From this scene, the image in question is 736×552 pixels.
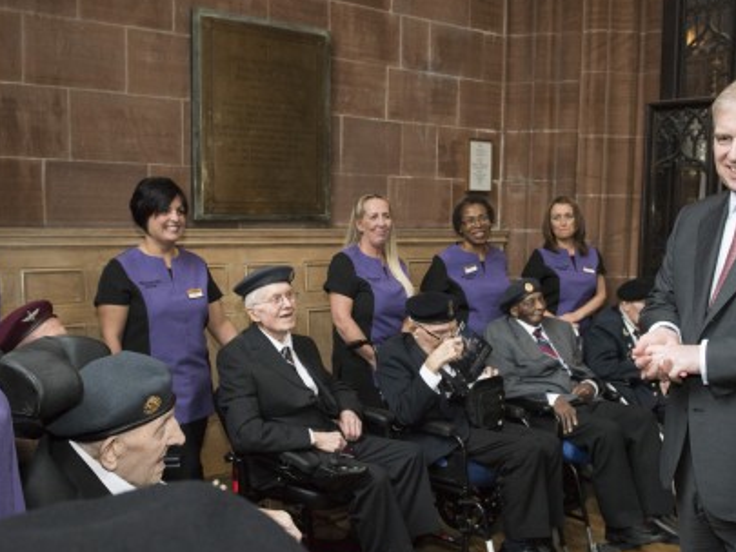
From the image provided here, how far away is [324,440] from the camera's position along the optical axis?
317cm

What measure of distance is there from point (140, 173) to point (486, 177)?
2.90m

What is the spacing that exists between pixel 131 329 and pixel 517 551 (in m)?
1.98

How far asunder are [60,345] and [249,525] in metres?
1.22

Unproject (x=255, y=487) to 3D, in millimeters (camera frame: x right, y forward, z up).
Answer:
(-464, 3183, -871)

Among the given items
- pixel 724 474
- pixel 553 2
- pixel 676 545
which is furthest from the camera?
pixel 553 2

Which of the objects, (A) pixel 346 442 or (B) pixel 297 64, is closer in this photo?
(A) pixel 346 442

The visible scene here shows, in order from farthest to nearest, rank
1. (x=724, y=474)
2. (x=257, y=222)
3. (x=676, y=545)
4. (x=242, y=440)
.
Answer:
(x=257, y=222) → (x=676, y=545) → (x=242, y=440) → (x=724, y=474)

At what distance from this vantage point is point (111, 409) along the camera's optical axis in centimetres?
156

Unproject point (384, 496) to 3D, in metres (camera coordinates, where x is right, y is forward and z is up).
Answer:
(0.06, 3.10, -0.88)

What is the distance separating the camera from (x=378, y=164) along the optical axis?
18.7 feet

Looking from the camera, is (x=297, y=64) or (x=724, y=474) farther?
(x=297, y=64)

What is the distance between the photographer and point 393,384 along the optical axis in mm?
3603

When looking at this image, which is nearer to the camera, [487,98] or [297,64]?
[297,64]

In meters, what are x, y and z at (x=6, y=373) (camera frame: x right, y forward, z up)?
(-0.59, 1.26, -0.16)

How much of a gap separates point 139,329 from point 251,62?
2.11m

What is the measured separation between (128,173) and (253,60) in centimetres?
108

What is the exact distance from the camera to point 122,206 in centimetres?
453

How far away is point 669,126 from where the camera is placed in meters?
6.04

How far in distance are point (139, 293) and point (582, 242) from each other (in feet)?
9.94

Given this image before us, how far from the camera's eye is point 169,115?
183 inches

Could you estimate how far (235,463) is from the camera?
3.23 meters

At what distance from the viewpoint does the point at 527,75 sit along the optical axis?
6360 millimetres
